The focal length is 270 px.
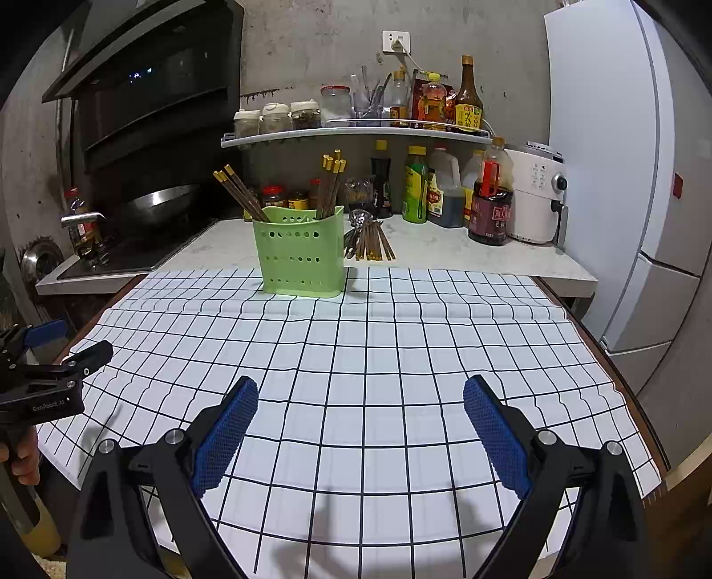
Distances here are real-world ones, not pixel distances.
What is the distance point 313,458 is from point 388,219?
0.749m

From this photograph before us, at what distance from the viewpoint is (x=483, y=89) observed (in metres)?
0.619

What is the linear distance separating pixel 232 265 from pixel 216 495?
496 mm

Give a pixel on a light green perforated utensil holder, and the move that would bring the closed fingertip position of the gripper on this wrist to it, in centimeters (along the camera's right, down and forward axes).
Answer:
(302, 254), offset (-8.7, -11.3, 27.8)

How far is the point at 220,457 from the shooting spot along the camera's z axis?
7.1cm

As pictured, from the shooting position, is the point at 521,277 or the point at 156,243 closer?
the point at 521,277

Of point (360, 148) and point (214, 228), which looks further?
point (214, 228)

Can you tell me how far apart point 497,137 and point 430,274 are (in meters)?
0.430

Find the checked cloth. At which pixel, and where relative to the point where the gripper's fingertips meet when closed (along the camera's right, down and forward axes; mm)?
[356, 356], offset (-5, 27, 203)

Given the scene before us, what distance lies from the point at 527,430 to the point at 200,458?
102 millimetres

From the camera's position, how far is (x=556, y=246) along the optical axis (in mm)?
712

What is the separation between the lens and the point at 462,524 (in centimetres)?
15.7

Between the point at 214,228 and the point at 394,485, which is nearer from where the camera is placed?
the point at 394,485

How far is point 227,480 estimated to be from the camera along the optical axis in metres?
0.188

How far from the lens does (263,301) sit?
0.415 meters

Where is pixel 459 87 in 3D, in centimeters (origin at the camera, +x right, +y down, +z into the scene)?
(31.3, -67.8, 61.5)

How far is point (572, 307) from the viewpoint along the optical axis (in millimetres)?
593

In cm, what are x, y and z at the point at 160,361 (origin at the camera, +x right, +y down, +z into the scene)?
(-27.8, 7.9, 30.4)

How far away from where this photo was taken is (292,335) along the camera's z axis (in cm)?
36.1
